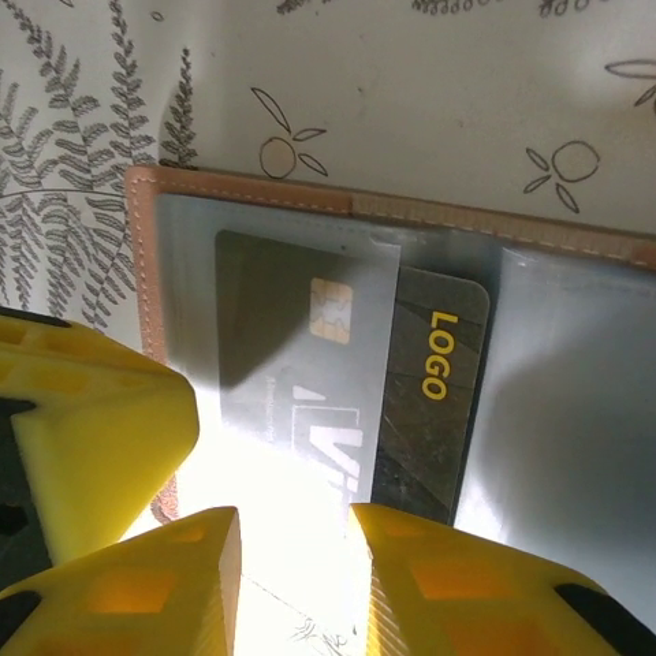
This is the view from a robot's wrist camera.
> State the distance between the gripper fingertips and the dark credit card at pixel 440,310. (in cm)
4.6 centimeters
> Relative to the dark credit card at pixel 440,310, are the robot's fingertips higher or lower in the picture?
lower
